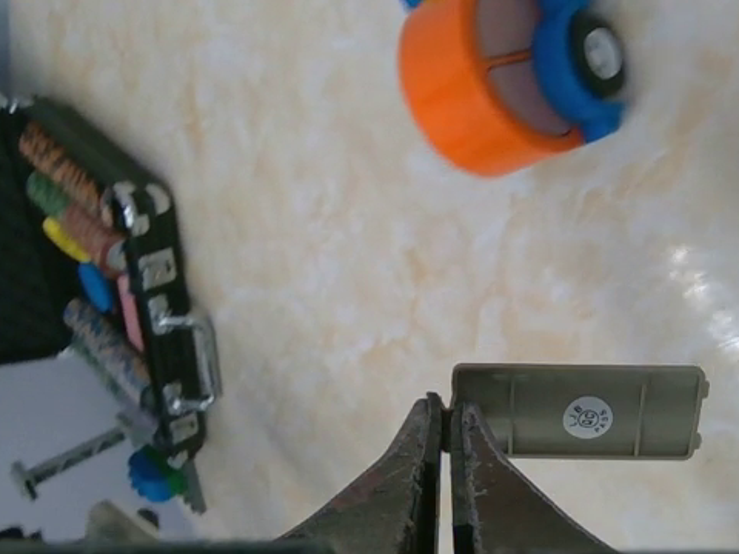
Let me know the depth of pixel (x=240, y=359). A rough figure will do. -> 54 cm
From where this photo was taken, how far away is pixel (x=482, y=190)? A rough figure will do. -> 28 cm
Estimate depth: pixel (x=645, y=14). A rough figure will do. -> 20 cm
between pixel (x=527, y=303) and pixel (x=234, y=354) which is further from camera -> Pixel (x=234, y=354)
